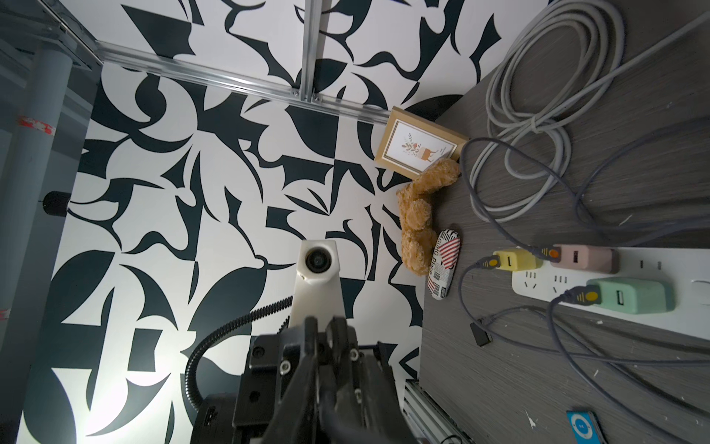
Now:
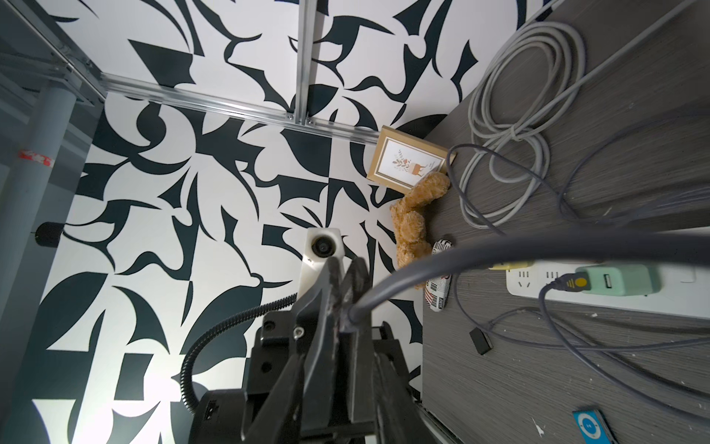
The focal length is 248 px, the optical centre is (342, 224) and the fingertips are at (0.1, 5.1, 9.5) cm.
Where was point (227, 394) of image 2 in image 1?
[226, 399]
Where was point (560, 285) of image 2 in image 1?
[569, 298]
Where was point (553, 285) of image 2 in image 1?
[563, 298]
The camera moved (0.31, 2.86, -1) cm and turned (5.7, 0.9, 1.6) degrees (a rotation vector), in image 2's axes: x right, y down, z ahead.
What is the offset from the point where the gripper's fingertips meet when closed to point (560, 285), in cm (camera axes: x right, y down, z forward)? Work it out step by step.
Match in image 1: (569, 298)
Lens distortion: small
With the camera's turn undone = (569, 298) rotated by (-5.7, -0.9, -1.6) degrees = (572, 318)
Disparity in y = 318 − 285 = 33 px
Pixels from centre = 318 − 224 = 94 px
Depth = (focal length × move down − pixels from centre × move ahead) / disparity = (248 × 2.86 − 94 × (-1)) / 33 = (709.28 − (-94)) / 33 = 803.28 / 33 = 24.3 cm
Right of the camera ≈ 21.4 cm
Down from the camera ≈ 5.6 cm
From the fingertips = (right, down, depth) − fingertips = (21.4, 5.6, 24.3) − (0.1, 5.1, 9.5) = (21.3, 0.5, 14.8) cm
Between the fingers? no
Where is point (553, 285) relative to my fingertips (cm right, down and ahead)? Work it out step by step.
Match in image 1: (563, 298)
Lens distortion: small
With the camera's turn undone = (563, 298) rotated by (-5.7, -0.9, -1.6) degrees = (566, 318)
Disparity in y = 318 − 285 = 33 px
Pixels from centre = 318 − 224 = 94 px
Depth = (focal length × move down − pixels from centre × move ahead) / disparity = (248 × 2.86 − 94 × (-1)) / 33 = (709.28 − (-94)) / 33 = 803.28 / 33 = 24.3 cm
Right of the camera ≈ 20.8 cm
Down from the camera ≈ 5.6 cm
From the fingertips = (right, down, depth) − fingertips = (20.8, 5.6, 24.3) − (0.1, 5.1, 9.5) = (20.7, 0.5, 14.8) cm
Between the fingers? no
